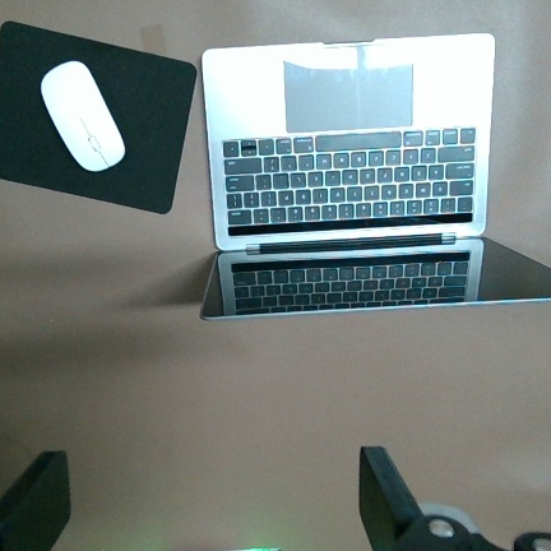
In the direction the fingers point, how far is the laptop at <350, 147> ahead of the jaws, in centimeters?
Something like 38.1 cm.
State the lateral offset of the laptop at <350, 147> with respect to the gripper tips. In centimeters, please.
About 11.9 cm right.
